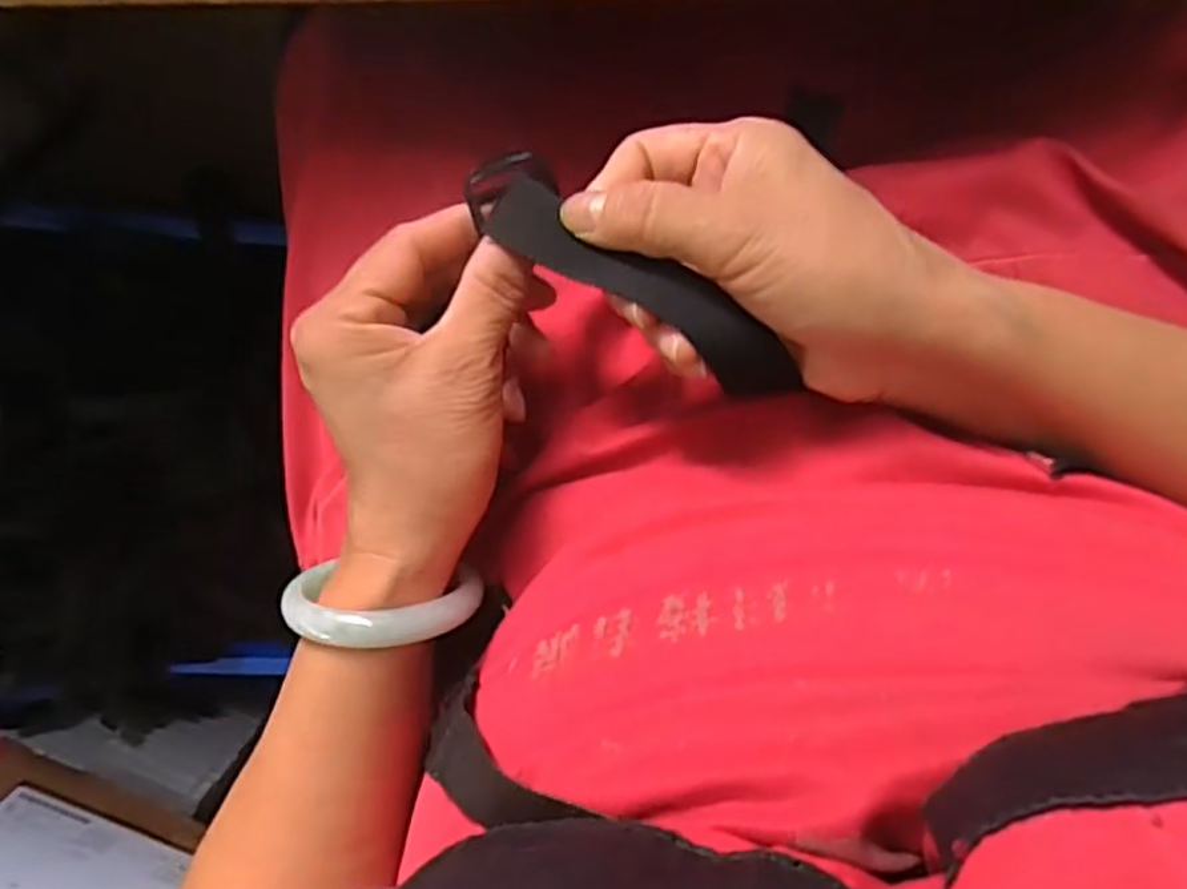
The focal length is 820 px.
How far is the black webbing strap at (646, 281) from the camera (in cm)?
26.4
